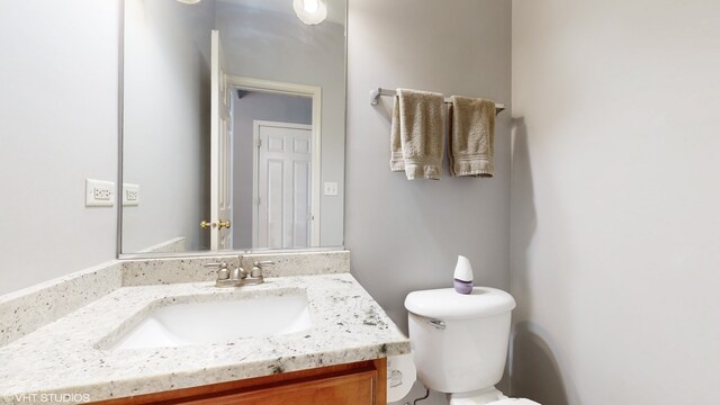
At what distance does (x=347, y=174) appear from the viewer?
1.17 metres

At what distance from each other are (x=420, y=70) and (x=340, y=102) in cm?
41

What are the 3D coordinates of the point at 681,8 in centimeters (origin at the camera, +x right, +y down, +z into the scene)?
(91, -55, 79)

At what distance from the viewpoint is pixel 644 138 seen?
0.87 meters

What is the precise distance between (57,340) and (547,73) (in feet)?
5.77

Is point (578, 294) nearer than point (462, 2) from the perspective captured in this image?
Yes

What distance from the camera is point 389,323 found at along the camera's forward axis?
2.12ft

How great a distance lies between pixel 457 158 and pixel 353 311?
0.82 meters

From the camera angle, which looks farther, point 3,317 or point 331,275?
point 331,275

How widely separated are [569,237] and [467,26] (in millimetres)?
1052

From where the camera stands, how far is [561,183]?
3.72 ft

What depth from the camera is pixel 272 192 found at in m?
1.12

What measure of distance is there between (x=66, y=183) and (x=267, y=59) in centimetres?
76

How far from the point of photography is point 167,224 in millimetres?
1044

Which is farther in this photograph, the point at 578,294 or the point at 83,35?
the point at 578,294

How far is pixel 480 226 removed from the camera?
52.5 inches

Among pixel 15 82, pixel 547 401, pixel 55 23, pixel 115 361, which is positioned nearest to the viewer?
pixel 115 361

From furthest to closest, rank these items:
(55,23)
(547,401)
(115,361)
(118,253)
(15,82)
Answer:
1. (547,401)
2. (118,253)
3. (55,23)
4. (15,82)
5. (115,361)

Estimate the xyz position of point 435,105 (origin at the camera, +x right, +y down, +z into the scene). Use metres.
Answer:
(0.32, -0.41, 1.16)

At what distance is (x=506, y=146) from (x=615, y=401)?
1.05m

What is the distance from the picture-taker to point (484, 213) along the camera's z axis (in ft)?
4.39

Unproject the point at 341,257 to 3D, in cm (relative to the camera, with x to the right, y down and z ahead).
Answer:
(-7, 22, 111)

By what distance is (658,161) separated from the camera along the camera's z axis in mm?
833
